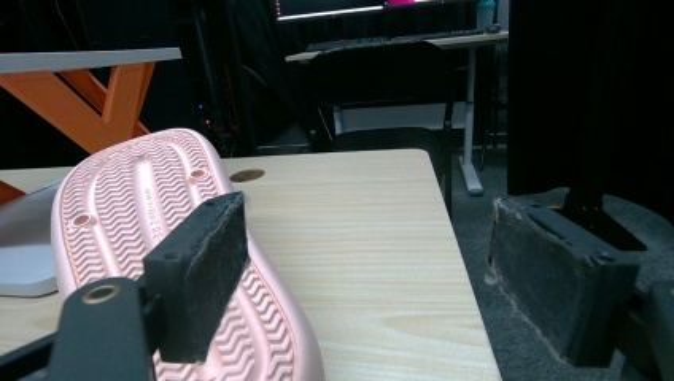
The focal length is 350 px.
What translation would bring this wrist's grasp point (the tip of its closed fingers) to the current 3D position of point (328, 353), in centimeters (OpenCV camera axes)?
(-1.3, 8.5, 8.0)

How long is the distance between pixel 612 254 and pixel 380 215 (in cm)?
27.1

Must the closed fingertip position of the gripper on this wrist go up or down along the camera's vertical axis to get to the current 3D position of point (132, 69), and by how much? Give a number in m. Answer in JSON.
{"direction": "up", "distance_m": 0.128}

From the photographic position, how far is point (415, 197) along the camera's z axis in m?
0.36

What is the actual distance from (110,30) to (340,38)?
1.20 m

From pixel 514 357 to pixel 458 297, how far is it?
2.598 ft

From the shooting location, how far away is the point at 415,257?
0.868 ft

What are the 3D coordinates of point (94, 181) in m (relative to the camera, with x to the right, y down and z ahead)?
(-0.161, -0.005, 0.228)

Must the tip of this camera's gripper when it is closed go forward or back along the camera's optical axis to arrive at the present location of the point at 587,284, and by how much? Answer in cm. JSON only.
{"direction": "back", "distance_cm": 5.0}

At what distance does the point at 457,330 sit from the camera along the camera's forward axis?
0.645 feet

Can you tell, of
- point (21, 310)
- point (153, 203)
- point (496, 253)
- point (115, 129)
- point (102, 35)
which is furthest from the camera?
point (102, 35)

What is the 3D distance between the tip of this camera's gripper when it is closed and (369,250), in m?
0.17

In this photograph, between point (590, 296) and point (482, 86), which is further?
point (482, 86)

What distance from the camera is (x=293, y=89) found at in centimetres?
225.8

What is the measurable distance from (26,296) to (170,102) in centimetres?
161.6

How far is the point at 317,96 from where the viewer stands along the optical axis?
1010 mm

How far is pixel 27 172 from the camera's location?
1.994 ft

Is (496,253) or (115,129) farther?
(115,129)

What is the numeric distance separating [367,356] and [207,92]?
87.02 inches

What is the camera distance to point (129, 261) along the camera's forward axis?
0.603 feet

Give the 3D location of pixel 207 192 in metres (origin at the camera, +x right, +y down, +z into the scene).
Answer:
(-0.082, 0.002, 0.221)

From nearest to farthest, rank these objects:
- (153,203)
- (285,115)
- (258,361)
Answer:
(258,361), (153,203), (285,115)

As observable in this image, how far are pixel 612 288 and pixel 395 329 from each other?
0.511ft

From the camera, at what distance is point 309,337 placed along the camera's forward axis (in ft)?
0.51

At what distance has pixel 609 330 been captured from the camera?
0.06m

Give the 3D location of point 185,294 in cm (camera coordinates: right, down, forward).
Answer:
(-2.9, 2.0, 6.6)
